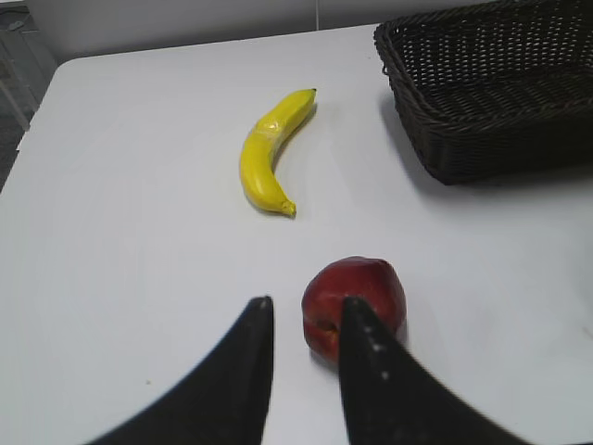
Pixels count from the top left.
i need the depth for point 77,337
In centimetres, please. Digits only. 36.4
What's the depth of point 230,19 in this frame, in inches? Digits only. 25.6
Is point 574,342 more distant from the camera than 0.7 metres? no
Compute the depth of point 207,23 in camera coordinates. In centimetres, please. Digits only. 65.1
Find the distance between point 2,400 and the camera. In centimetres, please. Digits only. 33.7
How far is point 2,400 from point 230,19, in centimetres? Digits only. 52.9
